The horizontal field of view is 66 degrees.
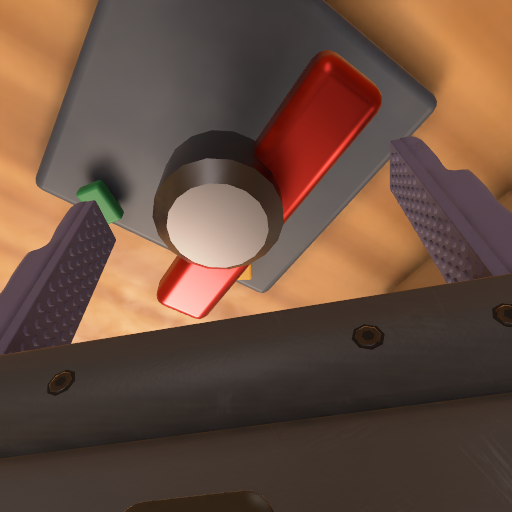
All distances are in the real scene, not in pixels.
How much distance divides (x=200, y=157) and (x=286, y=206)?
0.04 meters

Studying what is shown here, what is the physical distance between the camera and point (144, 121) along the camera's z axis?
7.26 inches

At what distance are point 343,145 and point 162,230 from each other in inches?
2.81

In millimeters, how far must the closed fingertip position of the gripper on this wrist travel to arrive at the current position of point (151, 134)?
68

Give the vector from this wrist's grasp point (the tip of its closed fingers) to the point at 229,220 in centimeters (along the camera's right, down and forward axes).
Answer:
(-0.4, 1.2, -1.4)

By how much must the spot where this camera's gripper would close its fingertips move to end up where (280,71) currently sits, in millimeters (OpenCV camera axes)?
(16, -57, 21)

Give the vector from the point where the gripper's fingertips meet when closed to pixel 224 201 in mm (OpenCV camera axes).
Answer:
(-5, 6, -19)

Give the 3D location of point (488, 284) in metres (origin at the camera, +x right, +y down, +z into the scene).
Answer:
(0.037, 0.005, 0.063)

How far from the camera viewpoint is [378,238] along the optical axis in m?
0.25

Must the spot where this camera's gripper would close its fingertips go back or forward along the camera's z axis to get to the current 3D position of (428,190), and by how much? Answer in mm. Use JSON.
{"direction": "back", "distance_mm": 41}

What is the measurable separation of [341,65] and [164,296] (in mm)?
120

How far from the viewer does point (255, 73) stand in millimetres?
172

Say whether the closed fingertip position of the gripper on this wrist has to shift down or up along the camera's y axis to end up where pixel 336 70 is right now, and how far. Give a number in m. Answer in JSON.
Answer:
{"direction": "up", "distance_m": 0.034}

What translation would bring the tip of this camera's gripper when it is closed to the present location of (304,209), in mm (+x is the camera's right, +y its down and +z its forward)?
(32, -2, 65)

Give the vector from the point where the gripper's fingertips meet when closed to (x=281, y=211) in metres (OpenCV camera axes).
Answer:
(0.014, 0.008, -0.010)

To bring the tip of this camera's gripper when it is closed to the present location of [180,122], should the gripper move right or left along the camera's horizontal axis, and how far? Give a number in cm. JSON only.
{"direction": "left", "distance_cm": 3.0}

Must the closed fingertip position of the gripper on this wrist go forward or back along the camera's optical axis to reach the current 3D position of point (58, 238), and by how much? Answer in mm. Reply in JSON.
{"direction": "back", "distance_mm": 20}

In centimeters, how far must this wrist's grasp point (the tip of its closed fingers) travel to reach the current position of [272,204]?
1.9

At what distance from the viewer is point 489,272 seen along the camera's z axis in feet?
0.27

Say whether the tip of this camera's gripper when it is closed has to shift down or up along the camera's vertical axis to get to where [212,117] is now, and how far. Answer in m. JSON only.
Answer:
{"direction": "up", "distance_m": 0.041}
